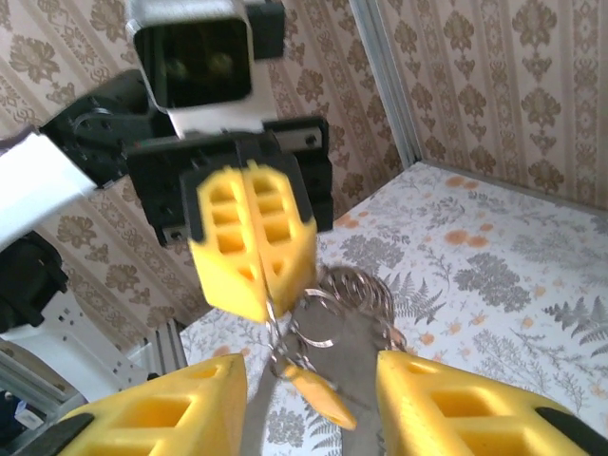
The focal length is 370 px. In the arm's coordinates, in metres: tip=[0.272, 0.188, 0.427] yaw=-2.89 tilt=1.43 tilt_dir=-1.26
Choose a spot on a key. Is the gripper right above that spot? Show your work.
Key: pixel (321, 393)
Where the gripper would land: below the image
Offset right in the image ≈ -0.015 m
Offset up in the image ≈ 0.023 m
Image right, in the arm's axes = (cos(yaw), sin(yaw)) = (cos(-2.89), sin(-2.89)) = (-0.969, -0.249)
Image up, in the arm's axes = (-sin(yaw), cos(yaw)) = (0.249, -0.969)
Move = offset right × image right + offset up × image up = -0.015 × (-0.969, -0.249) + 0.023 × (0.249, -0.969) = (0.020, -0.019) m
Goal = tip + move = (0.272, 0.188) + (0.020, -0.019) = (0.292, 0.169) m
Distance to move = √(0.020² + (-0.019)²) = 0.028 m
Lined up (within 0.02 m)? 0.028 ≥ 0.02, so no
